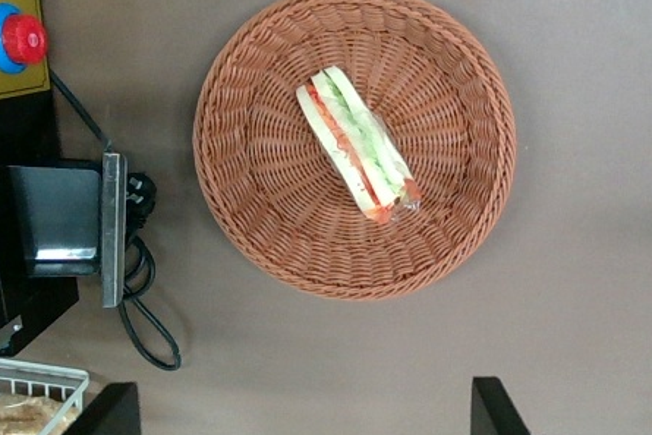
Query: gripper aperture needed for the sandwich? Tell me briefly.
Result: 5.2cm, roughly.
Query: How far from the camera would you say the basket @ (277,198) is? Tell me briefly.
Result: Depth: 58.0cm.
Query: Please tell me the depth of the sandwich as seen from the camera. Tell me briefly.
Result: Looks like 48.5cm.
